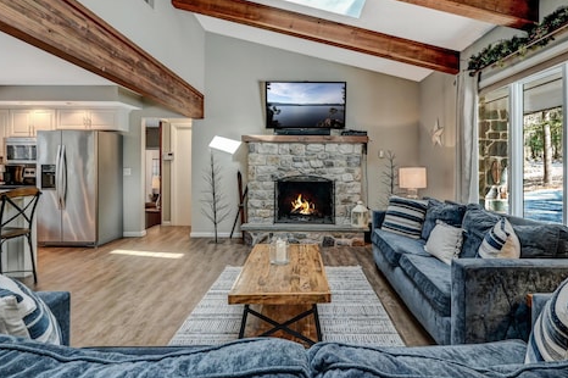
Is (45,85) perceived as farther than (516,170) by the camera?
Yes

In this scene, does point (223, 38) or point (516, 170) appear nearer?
point (516, 170)

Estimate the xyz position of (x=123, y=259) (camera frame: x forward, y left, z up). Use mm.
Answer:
(4790, 2099, -904)

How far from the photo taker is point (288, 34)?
16.1 ft

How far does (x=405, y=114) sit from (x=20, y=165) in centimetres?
637

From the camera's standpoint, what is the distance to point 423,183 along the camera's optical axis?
4922 millimetres

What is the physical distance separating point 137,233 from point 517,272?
5.69m

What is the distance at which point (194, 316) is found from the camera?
2984mm

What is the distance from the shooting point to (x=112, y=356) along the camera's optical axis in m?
0.70

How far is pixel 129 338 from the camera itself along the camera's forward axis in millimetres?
2643

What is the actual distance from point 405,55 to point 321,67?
1682mm

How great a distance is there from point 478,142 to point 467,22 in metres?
1.39

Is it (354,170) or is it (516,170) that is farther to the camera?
(354,170)

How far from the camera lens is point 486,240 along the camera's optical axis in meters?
2.48

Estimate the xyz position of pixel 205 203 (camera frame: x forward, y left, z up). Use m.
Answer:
(6.06, 1.33, -0.22)

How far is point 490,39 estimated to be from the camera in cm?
366

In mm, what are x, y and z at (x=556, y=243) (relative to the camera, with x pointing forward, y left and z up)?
(2230, -1776, -348)

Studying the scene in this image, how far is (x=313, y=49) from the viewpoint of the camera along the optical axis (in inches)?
216

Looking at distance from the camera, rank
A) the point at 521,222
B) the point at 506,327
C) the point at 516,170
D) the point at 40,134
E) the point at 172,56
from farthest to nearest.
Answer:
the point at 40,134 > the point at 172,56 > the point at 516,170 > the point at 521,222 > the point at 506,327

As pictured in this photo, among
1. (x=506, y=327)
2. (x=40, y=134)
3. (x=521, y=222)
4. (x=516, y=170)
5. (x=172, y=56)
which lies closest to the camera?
(x=506, y=327)

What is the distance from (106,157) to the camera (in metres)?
5.62

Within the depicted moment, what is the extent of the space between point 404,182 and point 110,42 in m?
3.95

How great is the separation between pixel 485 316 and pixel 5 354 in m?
2.14
